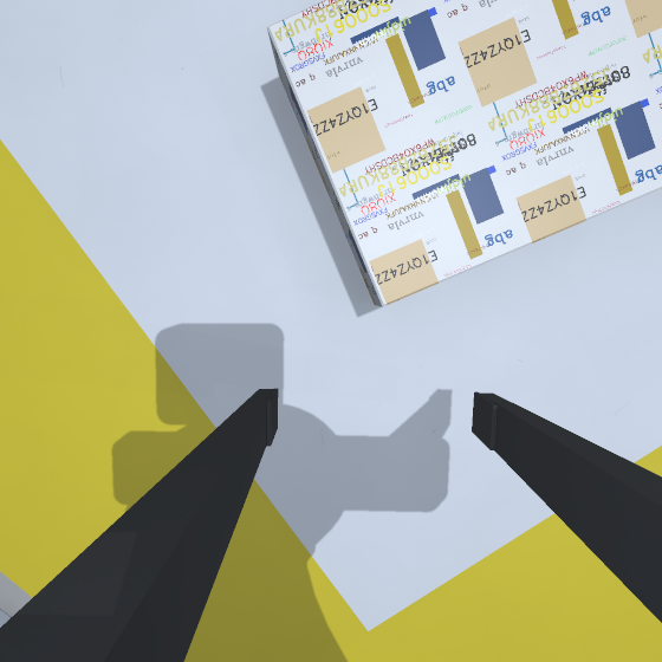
Tell me the gap between the fingertips and the box @ (472, 123). (in mm) Answer: 114
Estimate the left/right move needed to align the gripper with the surface at (325, 634). (in mm) Count right as positive. Answer: -21
wrist camera vertical offset from the gripper axis to the surface at (337, 370)
(in mm) Positive means up. Answer: +10
Left or right of the gripper: the surface at (660, 276)? Answer: right
Which side of the fingers is the surface at (337, 370) on, and how far over? (in mm) Count right as positive. Answer: -15
What's the depth of the surface at (325, 634) in this frame? (in mm) Answer: 197
Along the gripper's pointing direction, would the surface at (660, 276) lie beyond a 18mm advance? Write 1 for yes and 0 for no. Answer: 1
